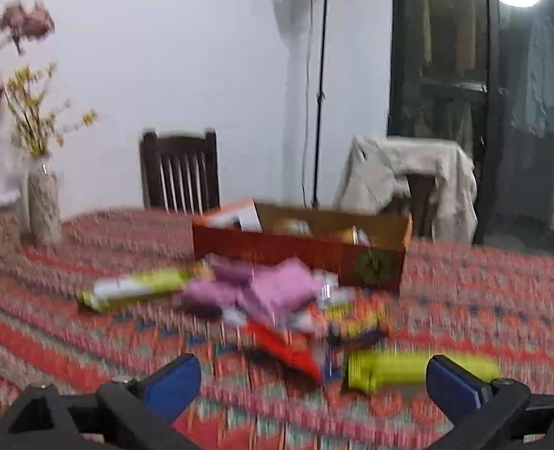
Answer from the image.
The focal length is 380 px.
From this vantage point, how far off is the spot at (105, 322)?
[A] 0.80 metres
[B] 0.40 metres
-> [B] 0.40 metres
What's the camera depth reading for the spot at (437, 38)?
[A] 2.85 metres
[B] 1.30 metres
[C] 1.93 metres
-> [C] 1.93 metres
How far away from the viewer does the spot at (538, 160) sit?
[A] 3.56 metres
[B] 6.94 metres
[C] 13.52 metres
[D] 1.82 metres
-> [D] 1.82 metres
